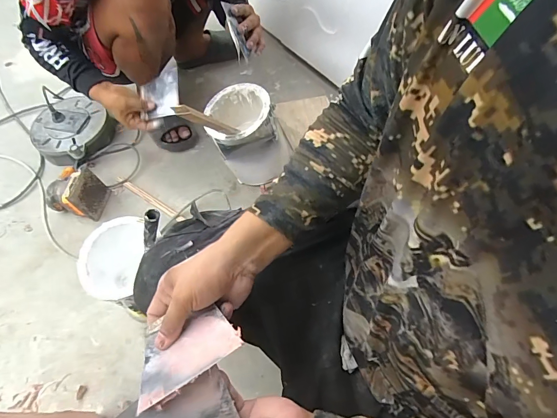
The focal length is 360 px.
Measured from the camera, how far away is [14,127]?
1.07 m

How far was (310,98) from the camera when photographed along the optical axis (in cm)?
108.0

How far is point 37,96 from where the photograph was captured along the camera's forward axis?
3.670ft

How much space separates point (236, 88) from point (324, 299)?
0.56m

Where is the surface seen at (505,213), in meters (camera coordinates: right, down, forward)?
(0.136, 0.002, 0.225)

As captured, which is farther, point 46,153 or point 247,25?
point 46,153

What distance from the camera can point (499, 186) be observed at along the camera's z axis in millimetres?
227

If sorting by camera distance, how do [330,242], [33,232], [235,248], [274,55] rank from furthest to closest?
[274,55]
[33,232]
[330,242]
[235,248]

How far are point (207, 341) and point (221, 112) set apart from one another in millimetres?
633

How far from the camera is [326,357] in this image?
17.50 inches

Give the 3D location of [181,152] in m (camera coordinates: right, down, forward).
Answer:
(-0.284, -0.164, 1.021)

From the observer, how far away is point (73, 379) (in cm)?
72.0

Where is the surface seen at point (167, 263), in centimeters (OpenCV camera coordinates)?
(-15.5, 7.6, 48.7)

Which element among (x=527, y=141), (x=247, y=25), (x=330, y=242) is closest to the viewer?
(x=527, y=141)

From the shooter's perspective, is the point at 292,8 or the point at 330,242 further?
the point at 292,8

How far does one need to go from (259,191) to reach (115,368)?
0.54 metres

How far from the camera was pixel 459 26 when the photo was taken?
0.23 m

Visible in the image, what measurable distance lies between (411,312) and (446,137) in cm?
16.8

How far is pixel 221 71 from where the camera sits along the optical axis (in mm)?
1201

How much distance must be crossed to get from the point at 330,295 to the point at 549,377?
279mm

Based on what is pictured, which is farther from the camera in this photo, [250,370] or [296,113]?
[296,113]

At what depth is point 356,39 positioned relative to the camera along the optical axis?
1.09m

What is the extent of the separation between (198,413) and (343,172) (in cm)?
29.0
